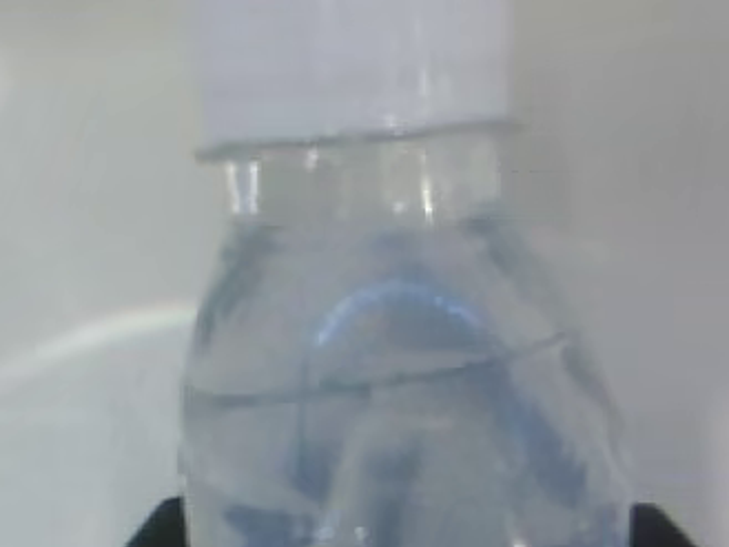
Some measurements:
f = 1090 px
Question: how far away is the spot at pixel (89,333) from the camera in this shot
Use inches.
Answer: 7.5

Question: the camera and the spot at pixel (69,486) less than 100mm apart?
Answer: no

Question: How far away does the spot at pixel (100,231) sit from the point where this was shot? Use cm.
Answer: 19.2

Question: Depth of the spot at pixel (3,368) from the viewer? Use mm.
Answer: 190

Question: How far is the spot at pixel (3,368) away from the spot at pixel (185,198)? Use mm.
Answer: 43

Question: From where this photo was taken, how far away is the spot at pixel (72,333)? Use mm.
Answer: 191

